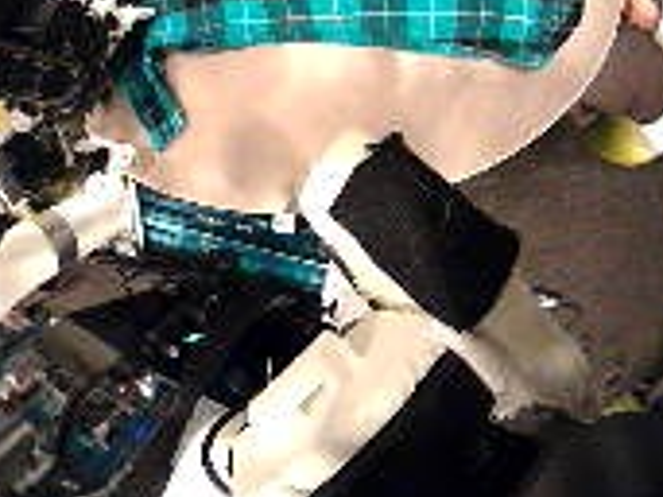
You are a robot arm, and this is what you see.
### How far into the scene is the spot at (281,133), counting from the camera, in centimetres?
26.9 cm

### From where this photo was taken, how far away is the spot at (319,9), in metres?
0.200 m

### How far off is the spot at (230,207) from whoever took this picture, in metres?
0.320 m

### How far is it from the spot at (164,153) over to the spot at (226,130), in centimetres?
9.3 cm

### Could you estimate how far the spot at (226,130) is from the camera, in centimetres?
27.2 cm

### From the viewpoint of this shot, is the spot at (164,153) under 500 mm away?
Yes

